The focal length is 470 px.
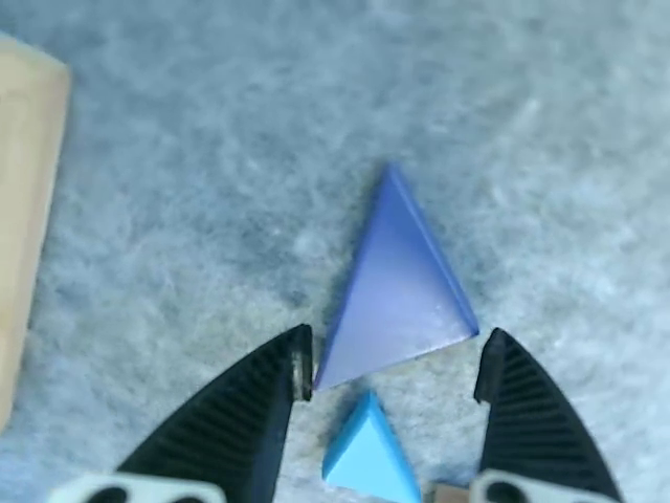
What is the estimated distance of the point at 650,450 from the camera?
143 millimetres

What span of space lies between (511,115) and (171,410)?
0.414 feet

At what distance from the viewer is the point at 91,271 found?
0.124 metres

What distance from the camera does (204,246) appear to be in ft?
0.389

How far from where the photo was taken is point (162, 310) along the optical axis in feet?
0.421

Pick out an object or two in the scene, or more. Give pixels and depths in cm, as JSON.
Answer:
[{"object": "small light blue triangle", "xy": [366, 456], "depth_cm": 13.7}, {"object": "dark blue triangle", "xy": [403, 288], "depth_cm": 11.5}]

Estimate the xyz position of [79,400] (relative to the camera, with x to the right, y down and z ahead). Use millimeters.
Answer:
(-83, 46, 146)

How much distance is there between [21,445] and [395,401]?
12.7 centimetres

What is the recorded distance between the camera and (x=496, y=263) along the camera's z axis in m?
0.117

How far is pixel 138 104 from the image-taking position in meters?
0.103

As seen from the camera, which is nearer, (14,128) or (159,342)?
(14,128)

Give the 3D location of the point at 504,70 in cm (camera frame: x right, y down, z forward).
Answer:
(3.2, -3.7, 9.7)

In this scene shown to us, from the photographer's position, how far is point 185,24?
9.5cm

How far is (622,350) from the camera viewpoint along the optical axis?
0.415 feet

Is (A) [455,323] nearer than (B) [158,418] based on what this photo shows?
Yes

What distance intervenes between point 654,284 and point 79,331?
0.502 ft

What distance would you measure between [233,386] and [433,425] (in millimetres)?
71

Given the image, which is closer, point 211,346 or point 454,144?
point 454,144
